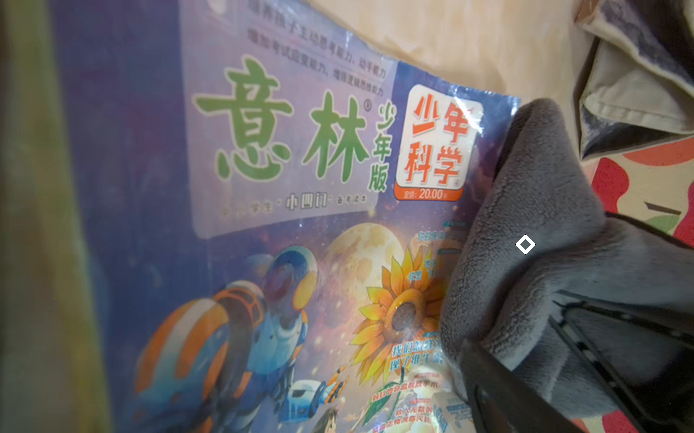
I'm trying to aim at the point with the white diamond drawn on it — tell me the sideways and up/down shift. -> 89 mm right, then 22 mm up
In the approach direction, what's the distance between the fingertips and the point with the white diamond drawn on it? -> roughly 37 mm
